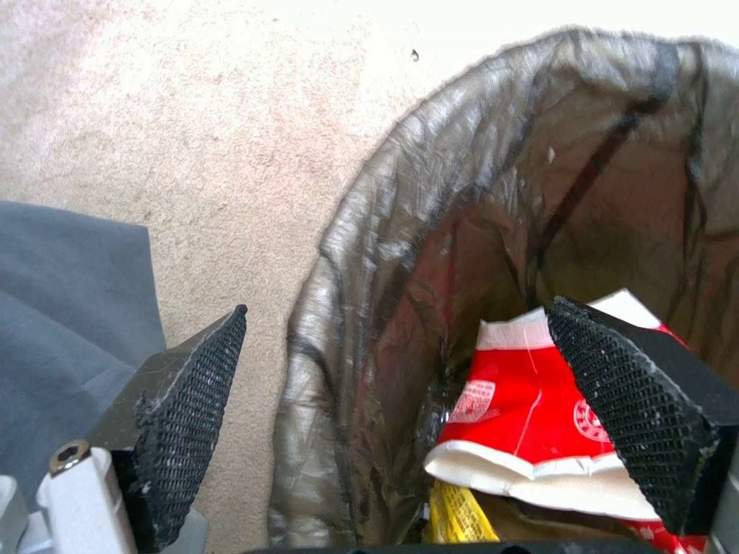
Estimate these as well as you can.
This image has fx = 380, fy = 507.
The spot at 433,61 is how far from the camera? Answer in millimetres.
591 millimetres
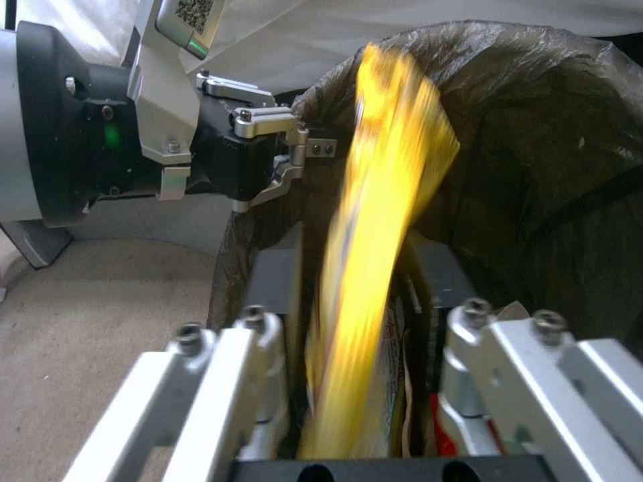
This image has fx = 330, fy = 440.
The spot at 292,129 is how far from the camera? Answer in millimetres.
220 millimetres
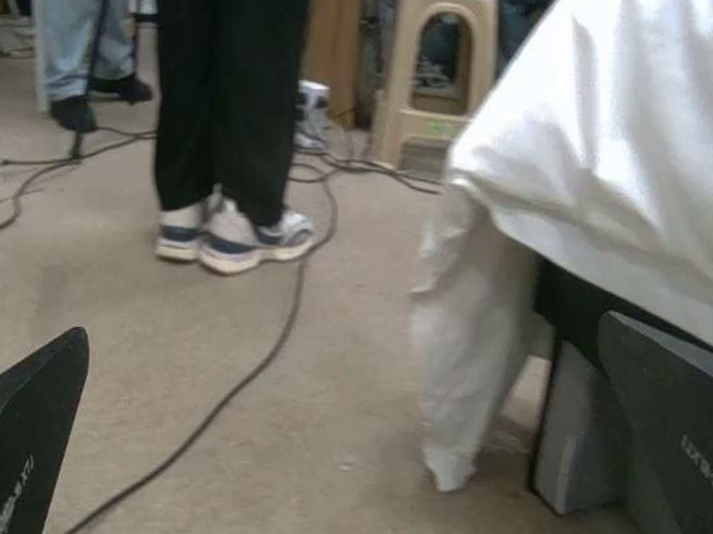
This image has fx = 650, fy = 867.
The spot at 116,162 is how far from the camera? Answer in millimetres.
1703 millimetres
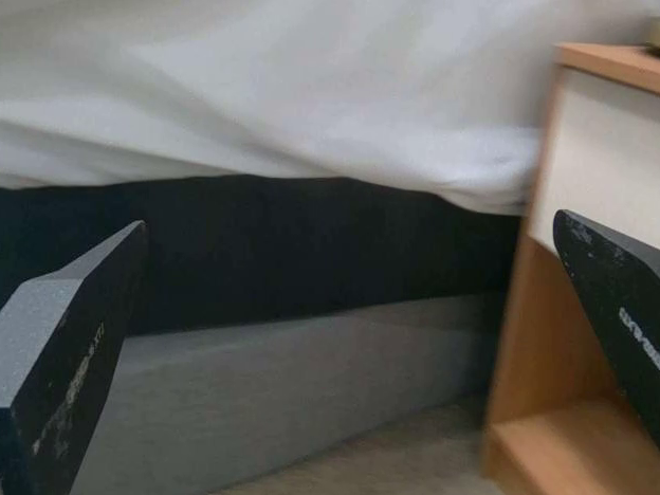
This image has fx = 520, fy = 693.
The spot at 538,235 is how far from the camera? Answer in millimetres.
623 millimetres
